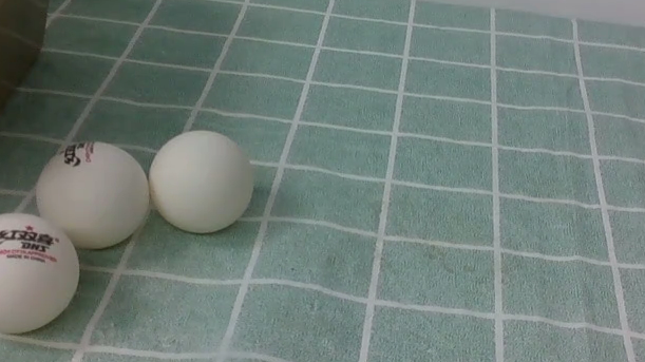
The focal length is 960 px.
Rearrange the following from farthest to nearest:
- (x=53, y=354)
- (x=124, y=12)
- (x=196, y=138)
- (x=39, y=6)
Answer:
(x=124, y=12) → (x=39, y=6) → (x=196, y=138) → (x=53, y=354)

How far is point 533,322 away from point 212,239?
0.431 ft

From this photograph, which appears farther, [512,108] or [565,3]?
[565,3]

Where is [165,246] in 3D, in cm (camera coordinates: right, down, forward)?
(-6.2, 2.6, 38.4)

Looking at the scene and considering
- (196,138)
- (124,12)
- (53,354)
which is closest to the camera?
(53,354)

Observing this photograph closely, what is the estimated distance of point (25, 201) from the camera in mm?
403

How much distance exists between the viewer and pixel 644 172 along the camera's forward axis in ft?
1.466

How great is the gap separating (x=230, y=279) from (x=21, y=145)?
0.130 metres

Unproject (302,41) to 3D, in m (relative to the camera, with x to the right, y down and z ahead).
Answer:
(-0.011, -0.078, 0.535)

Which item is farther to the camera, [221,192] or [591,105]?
[591,105]

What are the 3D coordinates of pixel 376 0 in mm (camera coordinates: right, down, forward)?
(33, -110, 584)

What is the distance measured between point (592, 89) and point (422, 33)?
0.341 ft

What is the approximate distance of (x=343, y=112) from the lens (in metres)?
0.475

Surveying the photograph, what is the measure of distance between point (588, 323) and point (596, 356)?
1.7cm

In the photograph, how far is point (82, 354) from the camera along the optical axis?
1.097ft

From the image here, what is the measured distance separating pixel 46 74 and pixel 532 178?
244 mm

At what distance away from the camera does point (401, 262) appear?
1.255ft

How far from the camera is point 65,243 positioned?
33.4 centimetres

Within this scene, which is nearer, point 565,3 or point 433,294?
point 433,294

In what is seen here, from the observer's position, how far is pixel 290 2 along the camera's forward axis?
573 mm

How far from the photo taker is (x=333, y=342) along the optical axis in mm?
344

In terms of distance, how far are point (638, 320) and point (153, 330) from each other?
182mm

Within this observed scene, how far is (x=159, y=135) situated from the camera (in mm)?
449
